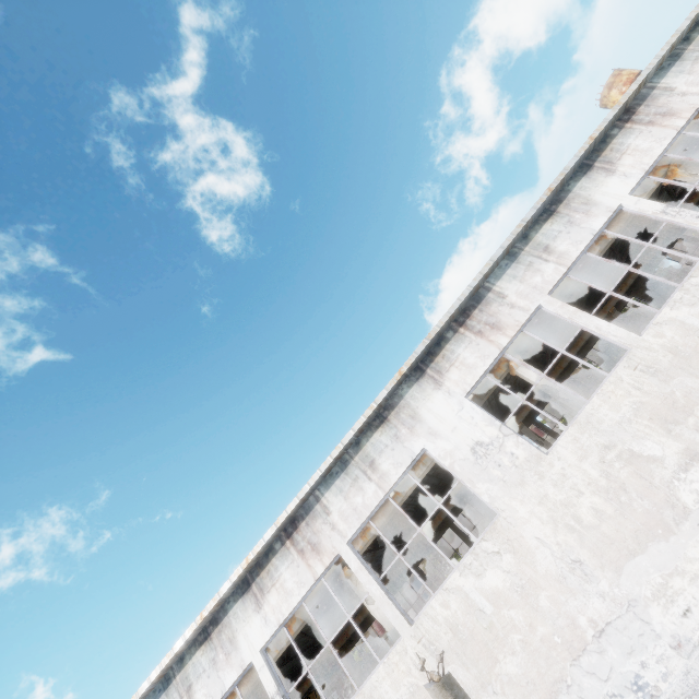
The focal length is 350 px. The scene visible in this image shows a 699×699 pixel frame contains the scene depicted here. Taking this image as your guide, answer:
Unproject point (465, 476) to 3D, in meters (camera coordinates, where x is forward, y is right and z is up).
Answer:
(9.90, 3.29, -3.60)

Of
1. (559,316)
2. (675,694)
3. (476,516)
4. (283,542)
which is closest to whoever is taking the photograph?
(675,694)

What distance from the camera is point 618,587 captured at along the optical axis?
25.5 ft

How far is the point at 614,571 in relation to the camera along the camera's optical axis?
7906 millimetres

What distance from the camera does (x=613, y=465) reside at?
8617 millimetres

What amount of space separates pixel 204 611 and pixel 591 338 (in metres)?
29.1

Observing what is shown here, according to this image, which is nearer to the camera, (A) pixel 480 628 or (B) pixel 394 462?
(A) pixel 480 628

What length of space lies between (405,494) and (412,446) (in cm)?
337

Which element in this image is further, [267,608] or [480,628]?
[267,608]

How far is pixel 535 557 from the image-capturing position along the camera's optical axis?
338 inches

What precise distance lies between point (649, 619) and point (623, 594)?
543 mm

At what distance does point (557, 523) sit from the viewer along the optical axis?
865 cm

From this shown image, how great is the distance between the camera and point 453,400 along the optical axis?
10.8 meters

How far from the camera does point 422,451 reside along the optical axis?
10.8 meters

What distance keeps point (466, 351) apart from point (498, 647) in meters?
7.60

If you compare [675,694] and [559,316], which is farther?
[559,316]

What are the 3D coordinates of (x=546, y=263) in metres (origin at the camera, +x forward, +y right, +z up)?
(11.23, 6.34, 2.76)

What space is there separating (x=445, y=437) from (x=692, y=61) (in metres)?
15.1

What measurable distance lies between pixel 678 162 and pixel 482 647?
1775 centimetres

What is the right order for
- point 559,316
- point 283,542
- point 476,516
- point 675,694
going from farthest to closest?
point 476,516 > point 283,542 > point 559,316 > point 675,694

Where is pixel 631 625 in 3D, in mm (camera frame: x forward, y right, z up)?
(7484, 6046, -5906)

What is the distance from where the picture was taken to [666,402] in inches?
340

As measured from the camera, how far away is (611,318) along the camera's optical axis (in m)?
24.0
